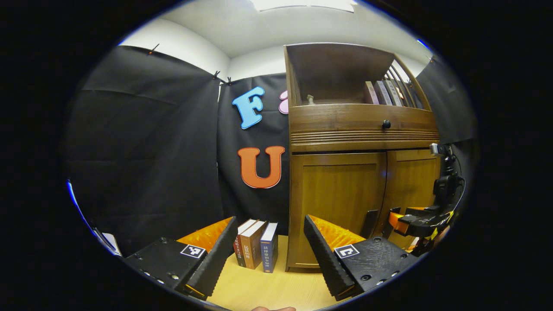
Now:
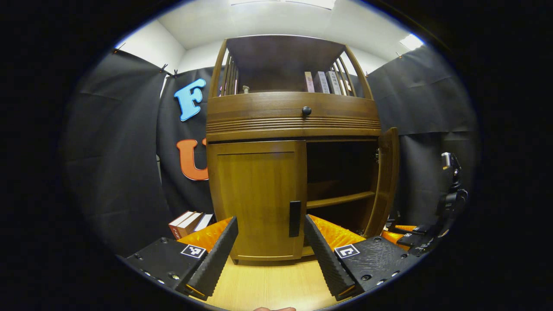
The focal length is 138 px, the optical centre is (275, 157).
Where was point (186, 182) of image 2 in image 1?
[246, 189]
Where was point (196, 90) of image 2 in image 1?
[255, 98]
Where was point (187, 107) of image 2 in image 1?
[247, 115]
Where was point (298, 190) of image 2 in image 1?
[375, 202]
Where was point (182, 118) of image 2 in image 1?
[243, 126]
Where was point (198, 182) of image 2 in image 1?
[259, 190]
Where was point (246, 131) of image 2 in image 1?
[332, 142]
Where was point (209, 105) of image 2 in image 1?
[290, 115]
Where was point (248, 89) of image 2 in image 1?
[312, 98]
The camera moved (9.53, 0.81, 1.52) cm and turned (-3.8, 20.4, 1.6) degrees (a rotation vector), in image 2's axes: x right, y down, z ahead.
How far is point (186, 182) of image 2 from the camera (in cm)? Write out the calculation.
Same point in image 1: (246, 189)
Lens distortion: too large to triangulate
Depth ~ 75.4 cm
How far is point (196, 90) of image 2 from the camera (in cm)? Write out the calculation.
Same point in image 1: (255, 98)
Lens distortion: too large to triangulate
Depth ~ 73.5 cm
